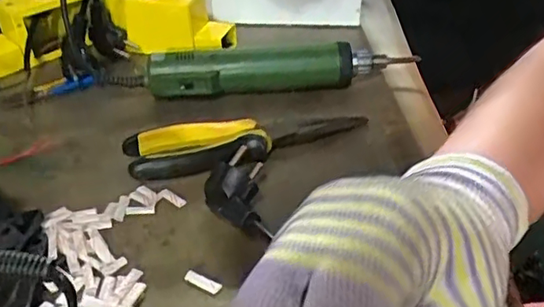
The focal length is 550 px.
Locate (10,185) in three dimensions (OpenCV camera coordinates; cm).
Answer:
(-18.6, 2.3, 39.4)

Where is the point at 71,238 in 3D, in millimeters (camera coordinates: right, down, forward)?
(-125, 53, 347)

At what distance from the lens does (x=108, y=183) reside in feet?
1.33

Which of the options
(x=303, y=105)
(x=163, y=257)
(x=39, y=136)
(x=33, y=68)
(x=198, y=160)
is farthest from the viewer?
(x=33, y=68)

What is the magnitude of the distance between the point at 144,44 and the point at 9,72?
0.444 ft

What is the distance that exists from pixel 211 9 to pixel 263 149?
247 mm

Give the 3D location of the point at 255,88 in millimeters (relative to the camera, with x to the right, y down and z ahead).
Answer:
(-15, -59, 506)

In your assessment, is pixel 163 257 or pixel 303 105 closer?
pixel 163 257

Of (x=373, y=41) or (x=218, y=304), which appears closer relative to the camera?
(x=218, y=304)

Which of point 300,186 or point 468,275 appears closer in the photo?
point 468,275

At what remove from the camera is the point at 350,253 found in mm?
160

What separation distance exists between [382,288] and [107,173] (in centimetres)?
30.5

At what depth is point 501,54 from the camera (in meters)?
1.08

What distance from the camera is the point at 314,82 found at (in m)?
0.52

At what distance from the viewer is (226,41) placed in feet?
1.91

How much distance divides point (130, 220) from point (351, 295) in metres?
0.25

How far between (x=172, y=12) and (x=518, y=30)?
2.596ft

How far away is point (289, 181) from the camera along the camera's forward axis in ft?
1.38

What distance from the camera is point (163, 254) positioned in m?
0.35

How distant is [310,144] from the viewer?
44.3cm

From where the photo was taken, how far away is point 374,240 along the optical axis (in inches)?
6.38

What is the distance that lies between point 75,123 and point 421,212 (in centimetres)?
37.5

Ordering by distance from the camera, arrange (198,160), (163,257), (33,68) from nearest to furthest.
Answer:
(163,257) → (198,160) → (33,68)
